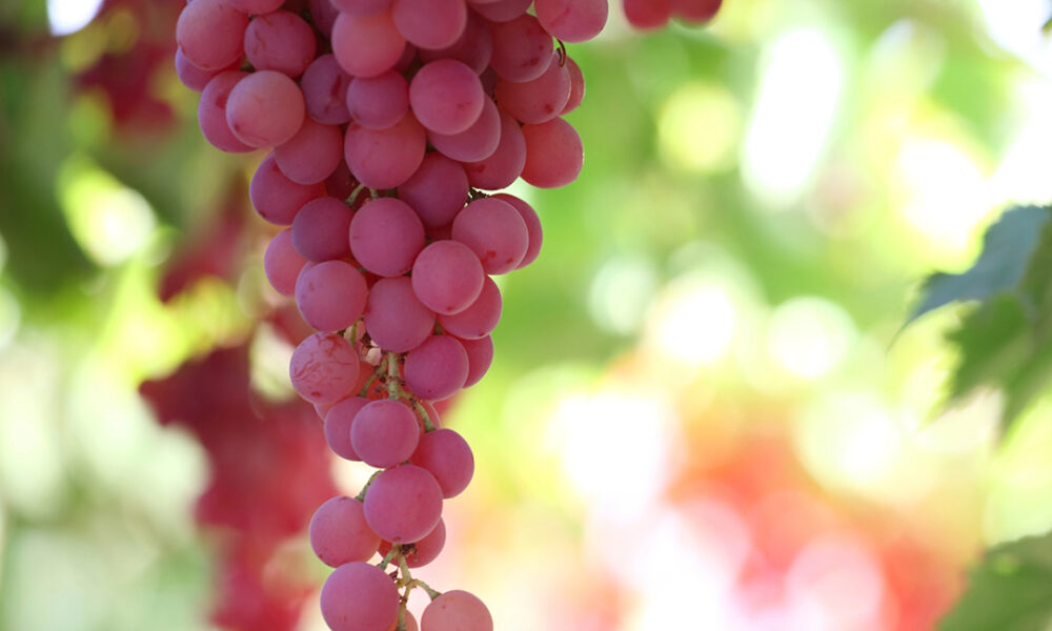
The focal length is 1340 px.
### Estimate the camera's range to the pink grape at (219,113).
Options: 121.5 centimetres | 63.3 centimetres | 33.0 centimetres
33.0 centimetres

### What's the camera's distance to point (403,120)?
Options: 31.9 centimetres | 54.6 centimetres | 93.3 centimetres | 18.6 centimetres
31.9 centimetres

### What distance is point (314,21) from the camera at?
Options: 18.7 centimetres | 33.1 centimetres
33.1 centimetres

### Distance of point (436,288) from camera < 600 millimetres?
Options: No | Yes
Yes

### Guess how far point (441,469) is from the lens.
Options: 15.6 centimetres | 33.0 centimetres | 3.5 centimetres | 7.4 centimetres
33.0 centimetres

